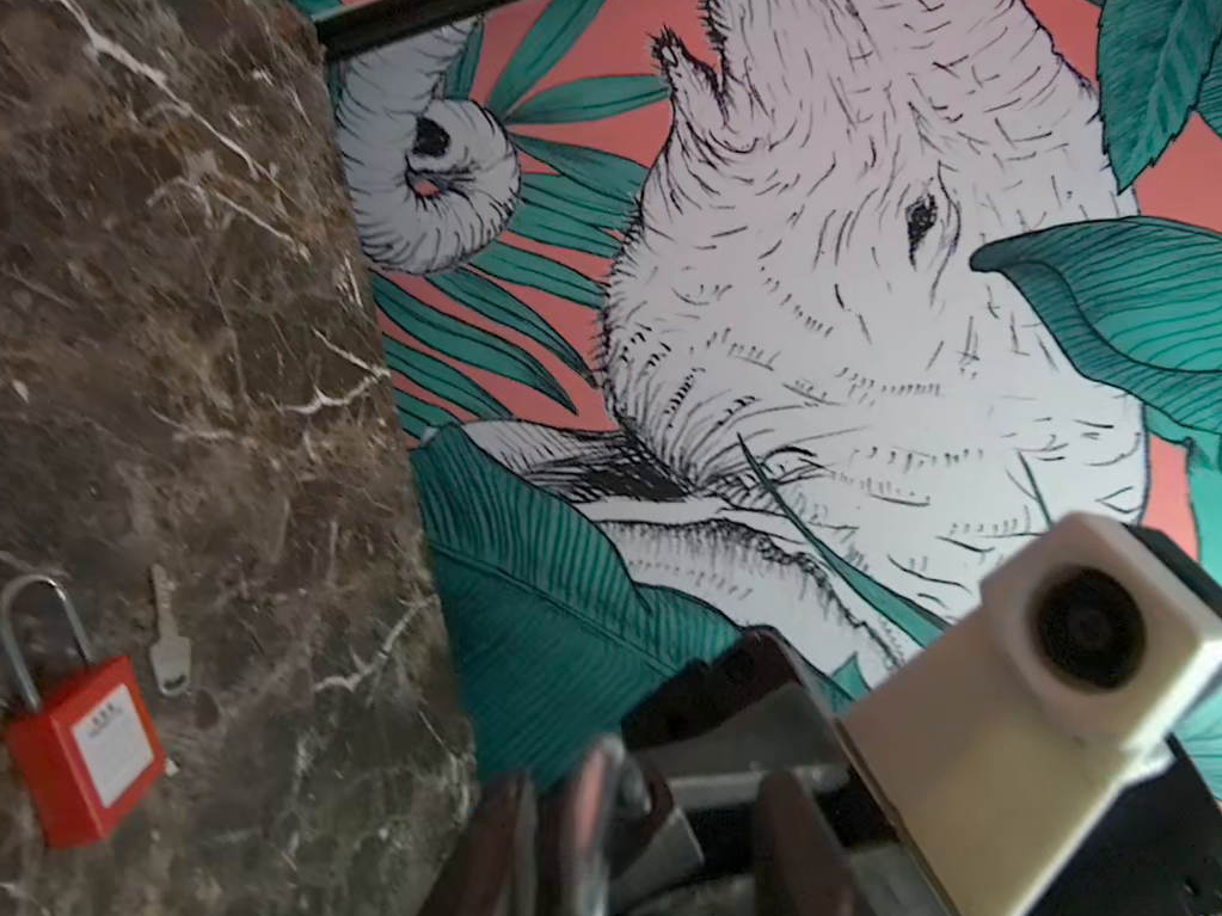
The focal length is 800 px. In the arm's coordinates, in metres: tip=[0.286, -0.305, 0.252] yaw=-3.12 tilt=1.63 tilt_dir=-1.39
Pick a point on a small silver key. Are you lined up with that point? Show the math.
Small silver key: pixel (167, 643)
Where the gripper would land if lowered straight down: (591, 829)
Error right in the picture: about 0.066 m (measured parallel to the ground, though from here the point appears left of the landing spot)
Error up in the picture: about 0.230 m
Picture right, in the arm's axes = (cos(yaw), sin(yaw)) = (cos(-3.12), sin(-3.12)) = (-1.000, -0.022)
Picture up, in the arm's axes = (-sin(yaw), cos(yaw)) = (0.022, -1.000)
Move = error right * picture right + error up * picture up = 0.066 * (-1.000, -0.022) + 0.230 * (0.022, -1.000) = (-0.061, -0.231) m
Goal = tip + move = (0.286, -0.305) + (-0.061, -0.231) = (0.225, -0.536) m
Length of the move = sqrt((-0.061)^2 + (-0.231)^2) = 0.239 m
Lined up (within 0.02 m)? 0.239 >= 0.02, so no
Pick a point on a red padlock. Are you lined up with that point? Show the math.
Red padlock: pixel (84, 752)
Where the gripper would land if lowered straight down: (591, 829)
Error right in the picture: about 0.058 m (measured parallel to the ground, though from here the point appears left of the landing spot)
Error up in the picture: about 0.155 m
Picture right, in the arm's axes = (cos(yaw), sin(yaw)) = (cos(-3.12), sin(-3.12)) = (-1.000, -0.022)
Picture up, in the arm's axes = (-sin(yaw), cos(yaw)) = (0.022, -1.000)
Move = error right * picture right + error up * picture up = 0.058 * (-1.000, -0.022) + 0.155 * (0.022, -1.000) = (-0.055, -0.156) m
Goal = tip + move = (0.286, -0.305) + (-0.055, -0.156) = (0.231, -0.461) m
Length of the move = sqrt((-0.055)^2 + (-0.156)^2) = 0.165 m
Lined up (within 0.02 m)? 0.165 >= 0.02, so no
